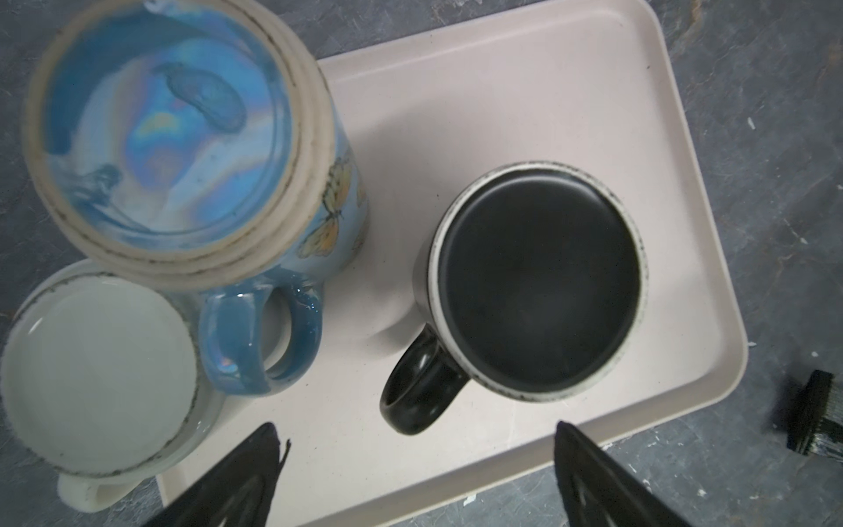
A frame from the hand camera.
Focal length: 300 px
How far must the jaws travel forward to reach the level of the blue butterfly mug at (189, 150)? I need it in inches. 0.9in
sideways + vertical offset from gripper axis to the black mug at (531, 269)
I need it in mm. 41mm right; 41mm up
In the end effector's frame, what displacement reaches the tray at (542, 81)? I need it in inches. 3.5in right; 4.1in up; 6.8in forward
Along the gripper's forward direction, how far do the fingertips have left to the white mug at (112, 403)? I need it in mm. 16mm
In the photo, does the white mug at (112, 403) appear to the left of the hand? Yes
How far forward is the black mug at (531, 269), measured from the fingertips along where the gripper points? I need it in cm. 3.0cm
